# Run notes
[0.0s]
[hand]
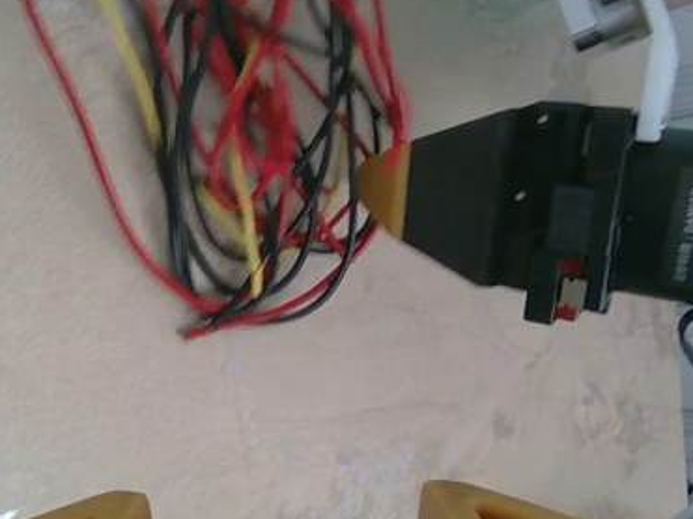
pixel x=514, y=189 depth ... 24.6 cm
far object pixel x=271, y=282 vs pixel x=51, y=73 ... pixel x=271, y=282
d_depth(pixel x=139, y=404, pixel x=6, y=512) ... 3.7 cm
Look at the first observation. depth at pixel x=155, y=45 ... 25.0 cm
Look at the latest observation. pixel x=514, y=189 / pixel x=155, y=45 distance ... 13.2 cm
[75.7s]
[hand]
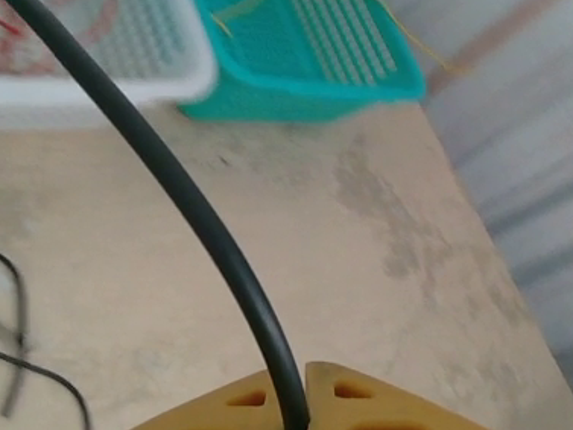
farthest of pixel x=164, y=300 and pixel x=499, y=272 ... pixel x=499, y=272
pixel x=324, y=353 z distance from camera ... 49.6 cm
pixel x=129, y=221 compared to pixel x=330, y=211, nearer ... pixel x=129, y=221
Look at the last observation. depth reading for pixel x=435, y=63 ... 84.2 cm
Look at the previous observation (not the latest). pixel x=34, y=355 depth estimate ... 21.2 cm
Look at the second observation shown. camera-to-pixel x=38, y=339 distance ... 36.5 cm
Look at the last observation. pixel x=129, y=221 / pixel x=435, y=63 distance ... 56.7 cm
